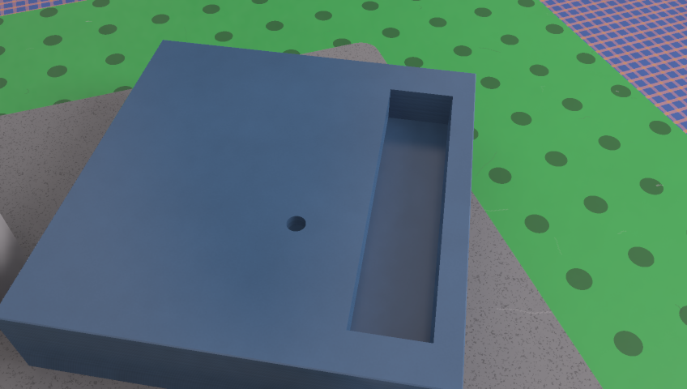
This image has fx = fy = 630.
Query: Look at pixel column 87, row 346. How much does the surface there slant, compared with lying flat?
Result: 90 degrees
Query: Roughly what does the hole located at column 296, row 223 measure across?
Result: 9 millimetres
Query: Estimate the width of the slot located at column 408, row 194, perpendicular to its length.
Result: 35 millimetres
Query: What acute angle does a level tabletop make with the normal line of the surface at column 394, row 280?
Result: 90 degrees
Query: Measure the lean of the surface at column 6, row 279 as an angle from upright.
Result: 0 degrees
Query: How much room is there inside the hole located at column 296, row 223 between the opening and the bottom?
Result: 6 millimetres
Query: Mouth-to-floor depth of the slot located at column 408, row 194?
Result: 21 millimetres
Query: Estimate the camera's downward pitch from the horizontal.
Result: 48 degrees
